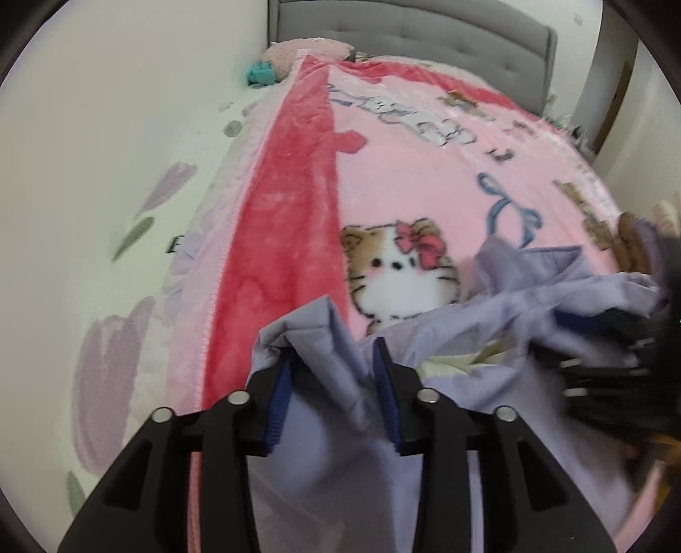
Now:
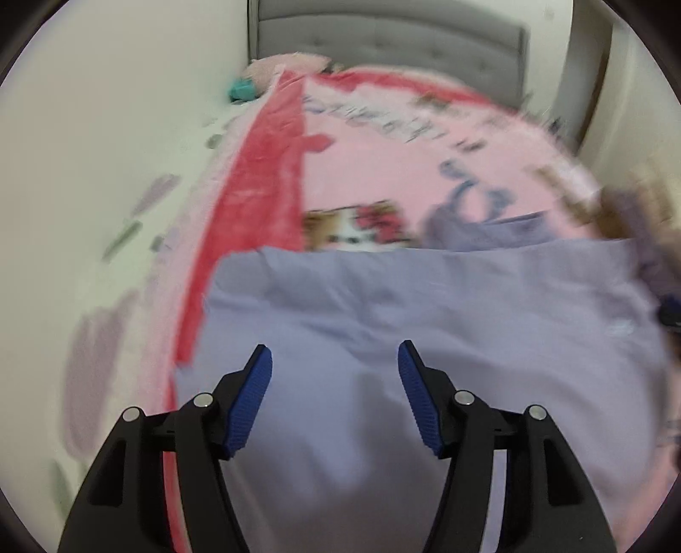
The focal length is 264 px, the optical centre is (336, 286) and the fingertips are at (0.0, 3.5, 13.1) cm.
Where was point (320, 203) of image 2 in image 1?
[358, 216]
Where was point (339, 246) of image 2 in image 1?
[383, 272]
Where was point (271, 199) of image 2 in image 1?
[304, 208]
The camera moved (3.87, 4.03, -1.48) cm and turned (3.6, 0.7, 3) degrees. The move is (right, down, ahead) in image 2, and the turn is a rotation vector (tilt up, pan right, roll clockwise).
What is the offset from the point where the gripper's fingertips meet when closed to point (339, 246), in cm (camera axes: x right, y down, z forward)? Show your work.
In image 1: (383, 272)
Lens distortion: small
With the camera's turn undone = (383, 272) rotated by (-3.6, -0.7, -3) degrees = (379, 286)
Disparity in x = 379 - 339 = 40 px
Pixels from centre = 379 - 336 = 43 px
Depth = (focal length × move right - pixels from centre × move ahead) / disparity = (264 × 3.87 - 43 × (-1.48)) / 40 = (1021.68 - (-63.64)) / 40 = 1085.32 / 40 = 27.1 cm
Right of the camera = (x - centre x) × depth / focal length = (339 - 336) × 27.1 / 264 = 0.3 cm
Down from the camera = (y - centre y) × depth / focal length = (246 - 286) × 27.1 / 264 = -4.1 cm
Offset = (right, down, depth) - fingertips = (0.3, -4.1, 27.1) - (0.0, 3.5, 13.1) = (0.3, -7.6, 14.0) cm
Between the fingers? no
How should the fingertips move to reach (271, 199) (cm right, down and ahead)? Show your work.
In image 1: (304, 208)
Lens distortion: too large to triangulate
Depth ≈ 31.5 cm
Right of the camera ≈ -8.3 cm
Down from the camera ≈ -11.0 cm
Offset = (right, down, depth) - fingertips = (-8.3, -11.0, 31.5) - (0.0, 3.5, 13.1) = (-8.3, -14.5, 18.4) cm
Between the fingers? no
